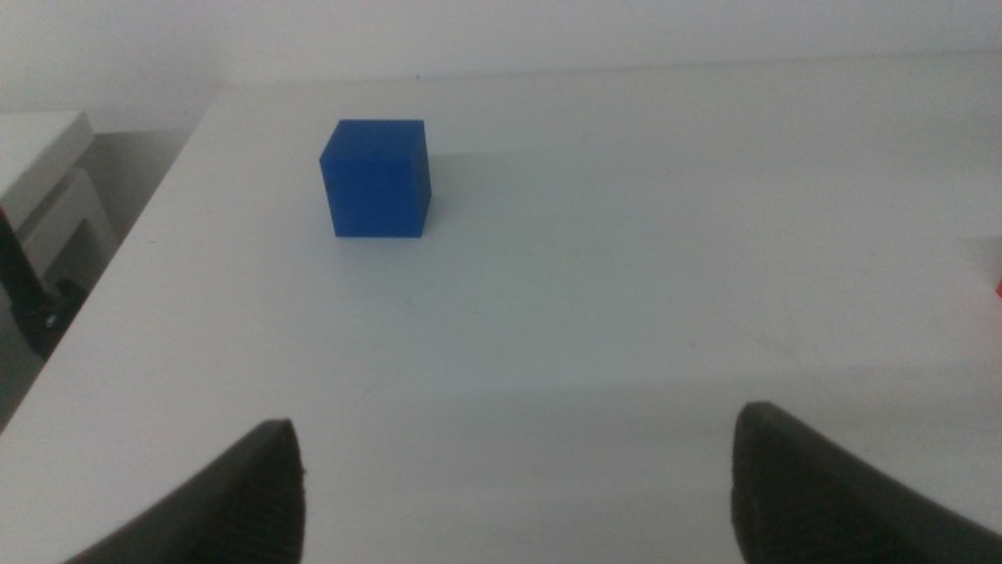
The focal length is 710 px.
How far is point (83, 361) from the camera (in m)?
0.33
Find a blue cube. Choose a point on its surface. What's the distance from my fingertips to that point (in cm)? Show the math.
Where the fingertips would meet: at (523, 467), depth: about 11.9 cm
Blue cube: at (373, 159), depth: about 36.3 cm
Forward = object depth - fingertip depth = 36.3 - 11.9 = 24.4 cm
Right of the fingertips: about -6.9 cm
Down from the fingertips: about -9.4 cm
Total distance = sqrt(forward^2 + right^2 + down^2) = sqrt(24.4^2 + (-6.9)^2 + (-9.4)^2) = 27.0 cm
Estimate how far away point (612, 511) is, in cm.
25.2
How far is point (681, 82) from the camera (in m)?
0.57
